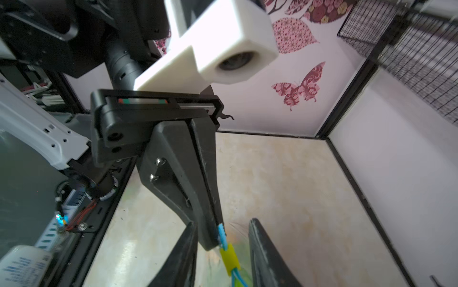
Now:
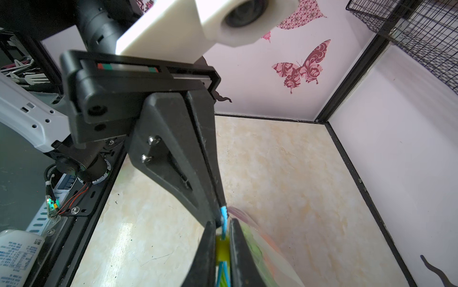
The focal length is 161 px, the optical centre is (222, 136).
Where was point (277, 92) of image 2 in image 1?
[277, 110]
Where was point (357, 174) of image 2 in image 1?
[360, 190]
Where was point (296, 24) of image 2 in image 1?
[293, 49]
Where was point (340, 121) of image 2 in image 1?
[341, 137]
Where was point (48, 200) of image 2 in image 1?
[57, 216]
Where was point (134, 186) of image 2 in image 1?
[139, 203]
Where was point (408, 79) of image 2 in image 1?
[401, 98]
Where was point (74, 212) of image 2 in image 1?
[81, 228]
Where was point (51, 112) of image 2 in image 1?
[69, 132]
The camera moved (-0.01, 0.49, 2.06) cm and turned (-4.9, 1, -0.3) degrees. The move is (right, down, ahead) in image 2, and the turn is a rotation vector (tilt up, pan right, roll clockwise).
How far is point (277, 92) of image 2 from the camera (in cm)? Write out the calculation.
In image 1: (277, 110)
Lens distortion: small
With the camera's turn undone = (277, 110) rotated by (4.9, -1, 0.3) degrees = (275, 96)
Disparity in y = 96 - 92 = 4 px, too small to triangulate
Estimated depth ≈ 62.4 cm
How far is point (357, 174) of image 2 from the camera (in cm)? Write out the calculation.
In image 1: (360, 190)
Lens distortion: small
With the camera's turn undone = (360, 190) rotated by (4.9, -1, 0.3) degrees = (352, 175)
Disparity in x = 352 - 357 = -5 px, too small to triangulate
Estimated depth ≈ 53.8 cm
